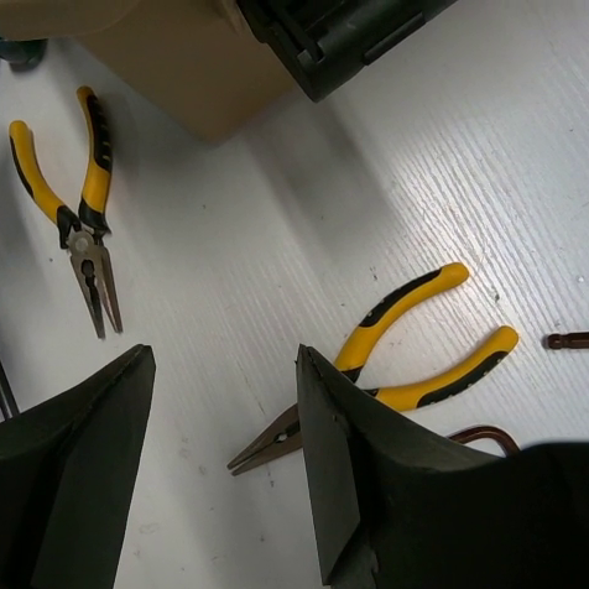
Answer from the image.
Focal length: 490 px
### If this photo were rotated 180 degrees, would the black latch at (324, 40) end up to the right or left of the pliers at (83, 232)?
left

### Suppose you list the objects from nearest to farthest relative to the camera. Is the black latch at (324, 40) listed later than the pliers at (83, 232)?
no

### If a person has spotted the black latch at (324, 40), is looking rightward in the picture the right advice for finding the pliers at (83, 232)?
no

